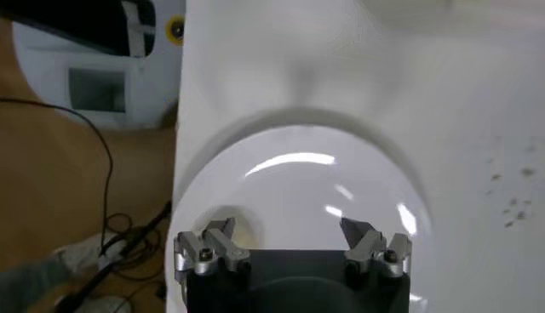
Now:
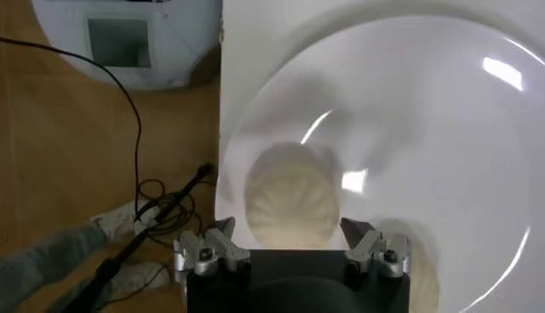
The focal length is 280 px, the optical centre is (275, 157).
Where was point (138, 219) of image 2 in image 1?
[103, 254]
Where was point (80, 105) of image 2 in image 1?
[52, 140]
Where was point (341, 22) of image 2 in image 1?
[262, 119]
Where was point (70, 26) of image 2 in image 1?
[51, 73]
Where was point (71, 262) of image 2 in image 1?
[28, 298]
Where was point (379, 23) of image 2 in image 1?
[282, 127]
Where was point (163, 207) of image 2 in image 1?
[129, 241]
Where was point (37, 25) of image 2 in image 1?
[17, 65]
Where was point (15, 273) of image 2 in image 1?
out of view
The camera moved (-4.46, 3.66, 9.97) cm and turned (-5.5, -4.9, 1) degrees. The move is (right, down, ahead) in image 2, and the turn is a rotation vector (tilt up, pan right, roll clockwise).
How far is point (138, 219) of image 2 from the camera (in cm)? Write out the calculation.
Same point in image 1: (103, 254)
Lens distortion: small
Corrected for the turn = (103, 254) rotated by (5.5, 4.9, -1) degrees = (140, 224)
Shift in y = 224 - 219 = 5 px, too small to triangulate
Depth by eye ≈ 78.2 cm
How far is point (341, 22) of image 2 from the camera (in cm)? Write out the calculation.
Same point in image 1: (262, 119)
Lens distortion: small
Corrected for the turn = (262, 119) rotated by (5.5, 4.9, -1) degrees = (285, 91)
Shift in y = 91 - 22 = 69 px
Pixels from centre = 91 - 157 = -66 px
Depth = (focal length · move down - pixels from centre · move ahead) / shift = (280 · 3.66 - (-66) · 9.97) / 69 = (1024.8 - (-658.02)) / 69 = 1682.82 / 69 = 24.4 cm
